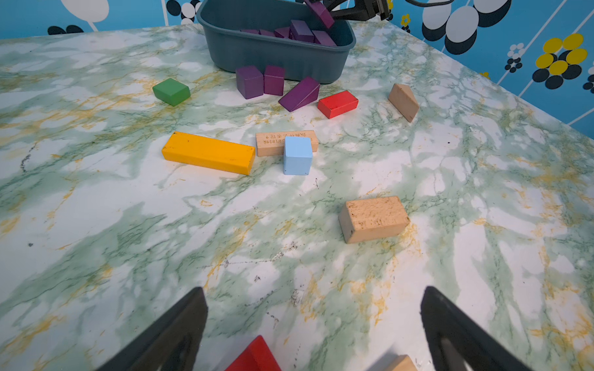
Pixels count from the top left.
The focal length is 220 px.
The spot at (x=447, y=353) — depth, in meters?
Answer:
0.081m
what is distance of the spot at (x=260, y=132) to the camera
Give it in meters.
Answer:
0.294m
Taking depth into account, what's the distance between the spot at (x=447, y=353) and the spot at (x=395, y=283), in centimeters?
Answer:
13.2cm
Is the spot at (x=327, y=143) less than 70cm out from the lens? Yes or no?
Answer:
Yes
